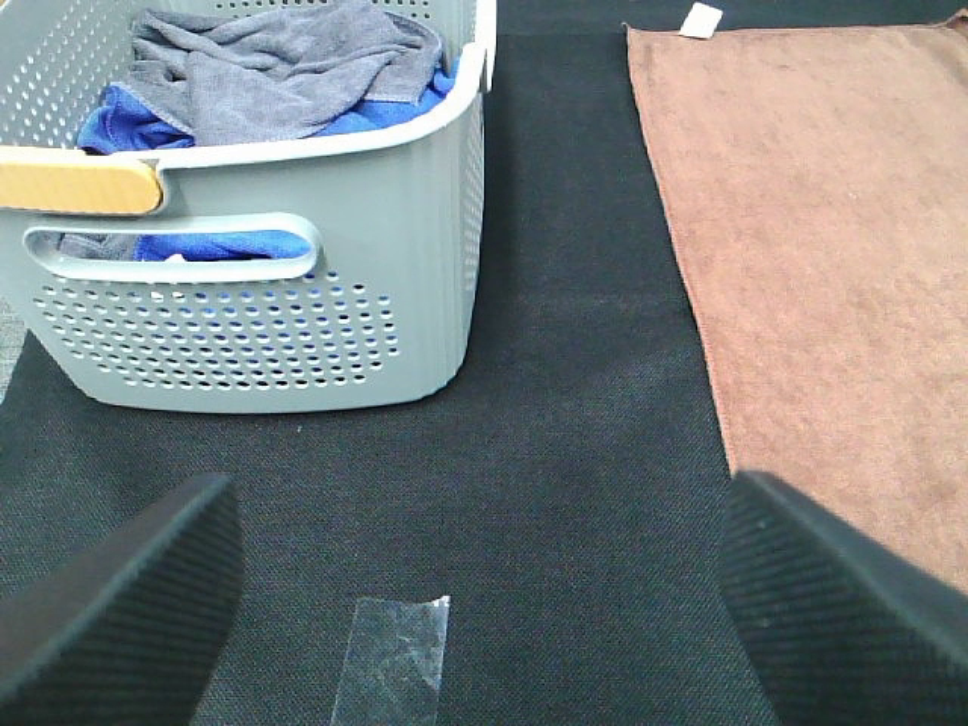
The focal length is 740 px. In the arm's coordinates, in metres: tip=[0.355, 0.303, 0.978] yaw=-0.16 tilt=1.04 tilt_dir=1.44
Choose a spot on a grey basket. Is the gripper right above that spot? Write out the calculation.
Grey basket: at (274, 289)
Spot straight below the gripper: below the picture
Offset right in the picture: about -0.097 m
Offset up in the picture: about 0.174 m
Picture right, in the arm's axes = (cos(yaw), sin(yaw)) = (cos(-0.16), sin(-0.16)) = (0.987, -0.159)
Picture up, in the arm's axes = (-sin(yaw), cos(yaw)) = (0.159, 0.987)
Move = offset right * picture right + offset up * picture up = -0.097 * (0.987, -0.159) + 0.174 * (0.159, 0.987) = (-0.068, 0.187) m
Target = tip + move = (0.355, 0.303) + (-0.068, 0.187) = (0.287, 0.490) m
Length of the move = sqrt((-0.068)^2 + 0.187^2) = 0.199 m
Lined up (within 0.02 m)? 0.199 >= 0.02, so no
